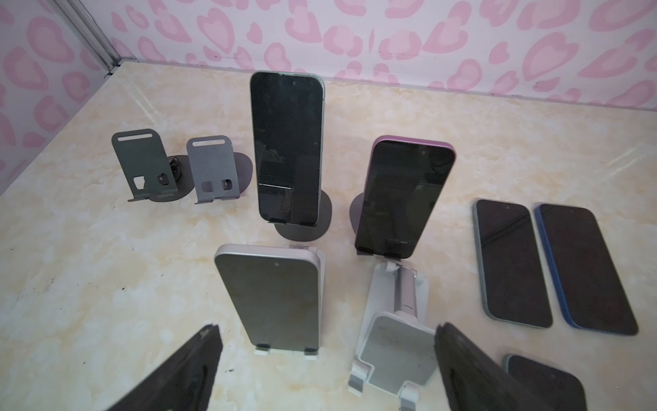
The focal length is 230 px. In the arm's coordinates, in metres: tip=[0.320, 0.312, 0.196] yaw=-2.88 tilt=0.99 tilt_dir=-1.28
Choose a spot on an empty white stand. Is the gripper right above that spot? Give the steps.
Empty white stand: at (394, 341)
Spot straight below the gripper: (332, 344)
Gap right in the image ≈ 0.053 m
Gap up in the image ≈ 0.001 m
Image right, in the arm's axes = (cos(yaw), sin(yaw)) = (cos(-2.88), sin(-2.88)) = (-0.966, -0.259)
Image up, in the arm's axes = (-sin(yaw), cos(yaw)) = (0.259, -0.966)
Move = gap right * image right + gap up * image up = 0.053 * (-0.966, -0.259) + 0.001 * (0.259, -0.966) = (-0.051, -0.015) m
New position = tip + move = (0.320, 0.312) + (-0.051, -0.015) = (0.269, 0.297) m
Length of the move = sqrt((-0.051)^2 + (-0.015)^2) = 0.053 m
Lined up (within 0.02 m)? 0.053 >= 0.02, so no
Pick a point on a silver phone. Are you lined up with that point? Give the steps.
Silver phone: at (273, 299)
Spot straight below the gripper: (332, 344)
Gap right in the image ≈ -0.042 m
Gap up in the image ≈ 0.028 m
Image right, in the arm's axes = (cos(yaw), sin(yaw)) = (cos(-2.88), sin(-2.88)) = (-0.966, -0.259)
Image up, in the arm's axes = (-sin(yaw), cos(yaw)) = (0.259, -0.966)
Move = gap right * image right + gap up * image up = -0.042 * (-0.966, -0.259) + 0.028 * (0.259, -0.966) = (0.048, -0.016) m
New position = tip + move = (0.320, 0.312) + (0.048, -0.016) = (0.368, 0.296) m
Length of the move = sqrt(0.048^2 + (-0.016)^2) = 0.051 m
Lined up (within 0.02 m)? 0.051 >= 0.02, so no
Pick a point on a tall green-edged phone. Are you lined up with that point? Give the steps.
Tall green-edged phone: at (286, 149)
Spot straight below the gripper: (332, 344)
Gap right in the image ≈ -0.041 m
Gap up in the image ≈ 0.161 m
Image right, in the arm's axes = (cos(yaw), sin(yaw)) = (cos(-2.88), sin(-2.88)) = (-0.966, -0.259)
Image up, in the arm's axes = (-sin(yaw), cos(yaw)) = (0.259, -0.966)
Move = gap right * image right + gap up * image up = -0.041 * (-0.966, -0.259) + 0.161 * (0.259, -0.966) = (0.081, -0.145) m
New position = tip + move = (0.320, 0.312) + (0.081, -0.145) = (0.401, 0.167) m
Length of the move = sqrt(0.081^2 + (-0.145)^2) = 0.166 m
Lined up (within 0.02 m)? 0.166 >= 0.02, so no
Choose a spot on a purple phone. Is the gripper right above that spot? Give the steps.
Purple phone: at (403, 195)
Spot straight below the gripper: (332, 344)
Gap right in the image ≈ 0.075 m
Gap up in the image ≈ 0.118 m
Image right, in the arm's axes = (cos(yaw), sin(yaw)) = (cos(-2.88), sin(-2.88)) = (-0.966, -0.259)
Image up, in the arm's axes = (-sin(yaw), cos(yaw)) = (0.259, -0.966)
Move = gap right * image right + gap up * image up = 0.075 * (-0.966, -0.259) + 0.118 * (0.259, -0.966) = (-0.042, -0.133) m
New position = tip + move = (0.320, 0.312) + (-0.042, -0.133) = (0.278, 0.179) m
Length of the move = sqrt((-0.042)^2 + (-0.133)^2) = 0.139 m
Lined up (within 0.02 m)? 0.139 >= 0.02, so no
